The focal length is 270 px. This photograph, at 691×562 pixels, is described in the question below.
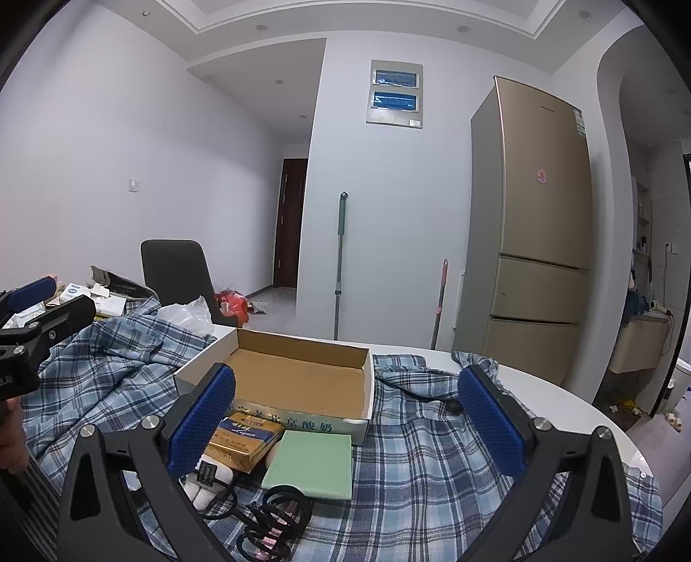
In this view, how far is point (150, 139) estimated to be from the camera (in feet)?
4.489

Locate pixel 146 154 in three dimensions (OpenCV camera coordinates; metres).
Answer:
(-1.476, -1.003, 1.375)

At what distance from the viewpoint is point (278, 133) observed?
3494 mm

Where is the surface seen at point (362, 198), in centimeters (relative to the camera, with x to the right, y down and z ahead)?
(10.0, -49.9, 141.5)

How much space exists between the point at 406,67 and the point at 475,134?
64.1 cm

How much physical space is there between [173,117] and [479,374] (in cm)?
251.4

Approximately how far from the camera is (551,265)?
0.853 meters

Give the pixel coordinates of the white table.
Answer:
[575, 411]

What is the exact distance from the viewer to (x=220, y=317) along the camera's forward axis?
1136 mm

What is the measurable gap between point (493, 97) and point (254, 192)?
314.7cm

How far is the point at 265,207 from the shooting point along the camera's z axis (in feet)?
12.086

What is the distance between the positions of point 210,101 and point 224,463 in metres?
2.913

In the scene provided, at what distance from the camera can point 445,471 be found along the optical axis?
21.4cm

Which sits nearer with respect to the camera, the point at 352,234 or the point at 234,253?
the point at 352,234

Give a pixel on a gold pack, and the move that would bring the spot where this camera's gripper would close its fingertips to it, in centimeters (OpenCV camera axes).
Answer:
(242, 441), offset (-9.1, 9.9, 6.6)

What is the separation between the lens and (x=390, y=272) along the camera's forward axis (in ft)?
4.775

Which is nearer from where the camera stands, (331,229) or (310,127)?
(331,229)

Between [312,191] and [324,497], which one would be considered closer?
[324,497]

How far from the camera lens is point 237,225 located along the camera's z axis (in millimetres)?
3032
